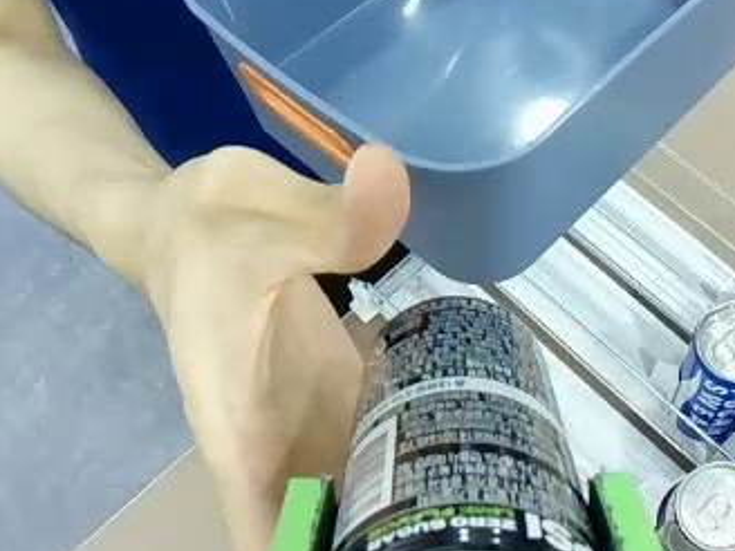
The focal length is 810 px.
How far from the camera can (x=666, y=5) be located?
422 mm

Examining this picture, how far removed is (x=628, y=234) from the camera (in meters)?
0.61

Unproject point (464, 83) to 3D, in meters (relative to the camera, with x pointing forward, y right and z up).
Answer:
(0.417, 0.050, 0.101)

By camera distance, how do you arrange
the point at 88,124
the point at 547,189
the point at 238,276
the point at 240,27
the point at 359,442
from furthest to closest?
the point at 240,27
the point at 88,124
the point at 547,189
the point at 238,276
the point at 359,442

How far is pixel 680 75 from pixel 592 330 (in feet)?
0.93

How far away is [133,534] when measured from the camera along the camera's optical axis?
58.6 centimetres

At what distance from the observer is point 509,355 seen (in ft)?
0.55

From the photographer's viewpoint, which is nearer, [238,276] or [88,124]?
[238,276]

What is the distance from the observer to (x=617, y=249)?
1.999ft

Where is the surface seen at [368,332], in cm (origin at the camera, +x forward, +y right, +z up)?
(62.0, 0.0, -4.4)

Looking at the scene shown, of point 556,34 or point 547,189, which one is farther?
point 556,34

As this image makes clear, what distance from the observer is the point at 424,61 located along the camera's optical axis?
0.43 metres

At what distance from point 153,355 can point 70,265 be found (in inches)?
12.82

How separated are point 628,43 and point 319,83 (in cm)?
17.0

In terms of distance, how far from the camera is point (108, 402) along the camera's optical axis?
1.61m

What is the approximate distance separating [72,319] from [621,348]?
140.9 centimetres

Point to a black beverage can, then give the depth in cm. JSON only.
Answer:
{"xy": [453, 437], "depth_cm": 13.4}

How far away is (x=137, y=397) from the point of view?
5.250 feet
